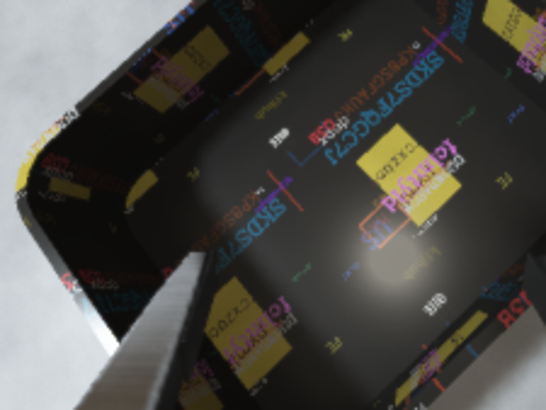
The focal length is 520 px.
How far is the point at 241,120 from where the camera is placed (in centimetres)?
28.5

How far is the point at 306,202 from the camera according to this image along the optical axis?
26.9cm

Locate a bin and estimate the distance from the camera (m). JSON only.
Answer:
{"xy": [343, 183], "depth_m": 0.266}

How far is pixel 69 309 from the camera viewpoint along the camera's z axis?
29.8 centimetres

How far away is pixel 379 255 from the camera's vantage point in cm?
25.7
